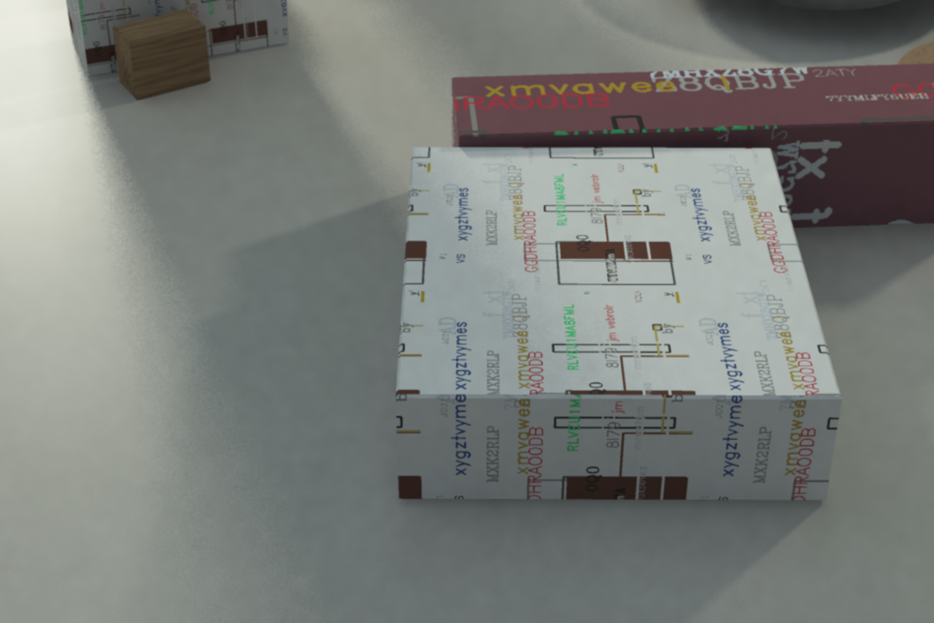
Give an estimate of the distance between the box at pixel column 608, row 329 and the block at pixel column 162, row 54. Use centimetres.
28.1 cm

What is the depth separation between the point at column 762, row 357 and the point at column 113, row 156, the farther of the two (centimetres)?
17.4 cm

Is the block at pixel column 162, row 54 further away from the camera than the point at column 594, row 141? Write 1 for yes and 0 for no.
1

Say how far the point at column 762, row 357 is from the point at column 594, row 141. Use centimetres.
13.4 cm

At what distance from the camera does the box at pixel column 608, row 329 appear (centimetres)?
50.5 cm

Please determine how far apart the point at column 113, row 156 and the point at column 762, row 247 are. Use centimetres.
26.9 cm

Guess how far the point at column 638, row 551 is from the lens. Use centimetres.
48.4 cm

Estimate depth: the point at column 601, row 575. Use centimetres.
47.6 cm

